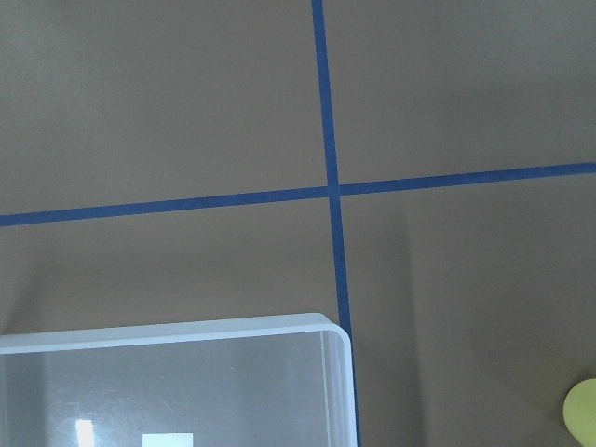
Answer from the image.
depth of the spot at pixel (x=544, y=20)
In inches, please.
about 15.8 in
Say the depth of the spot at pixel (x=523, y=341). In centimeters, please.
about 38.8 cm
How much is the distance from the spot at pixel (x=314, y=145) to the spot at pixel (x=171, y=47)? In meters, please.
about 0.162 m
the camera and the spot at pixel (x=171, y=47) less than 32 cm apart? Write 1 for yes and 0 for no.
0
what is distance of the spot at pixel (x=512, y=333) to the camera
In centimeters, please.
about 38.8 cm
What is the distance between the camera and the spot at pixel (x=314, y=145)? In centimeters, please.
about 39.9 cm
